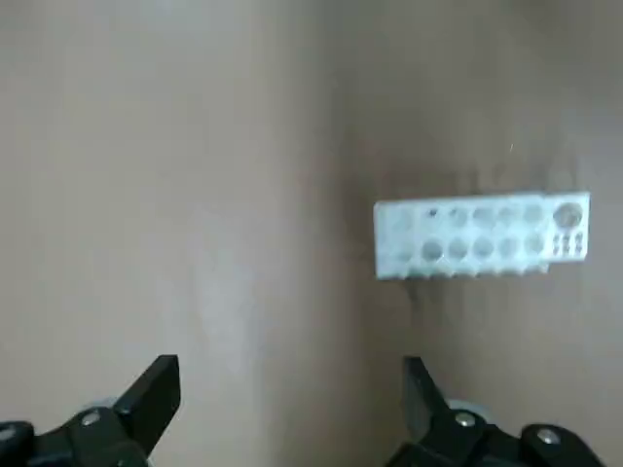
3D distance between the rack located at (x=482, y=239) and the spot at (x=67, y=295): 55.6cm
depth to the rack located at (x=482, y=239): 41.0cm
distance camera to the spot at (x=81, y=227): 52.2cm
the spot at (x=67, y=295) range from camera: 53.6cm
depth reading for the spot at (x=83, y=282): 53.3cm
